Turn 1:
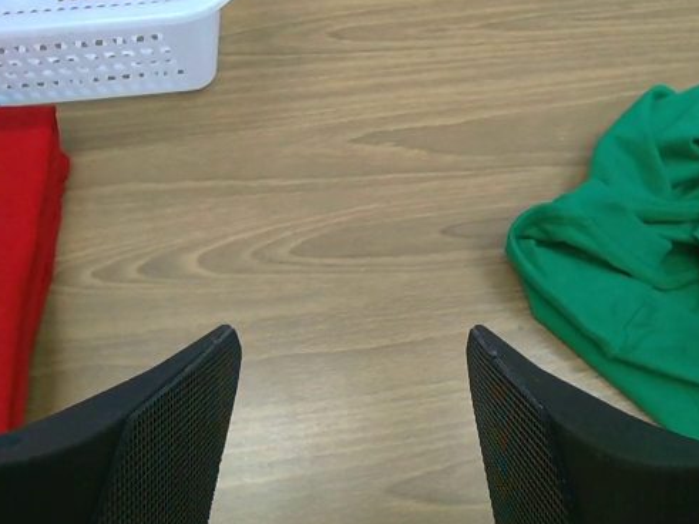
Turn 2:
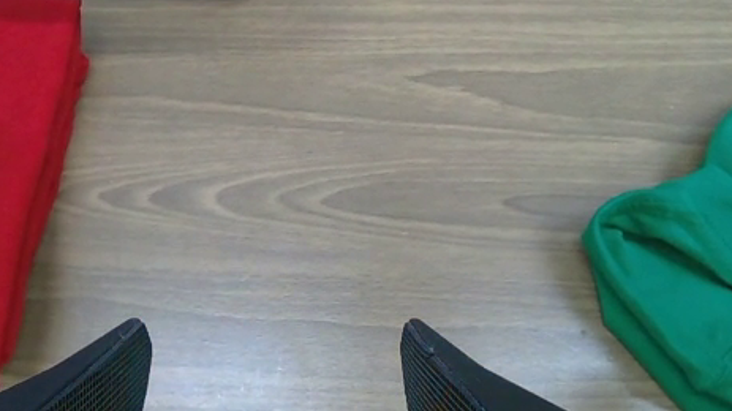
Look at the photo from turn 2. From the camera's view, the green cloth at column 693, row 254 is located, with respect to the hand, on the right.
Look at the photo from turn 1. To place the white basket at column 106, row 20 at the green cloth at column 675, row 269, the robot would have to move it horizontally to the right in the image.
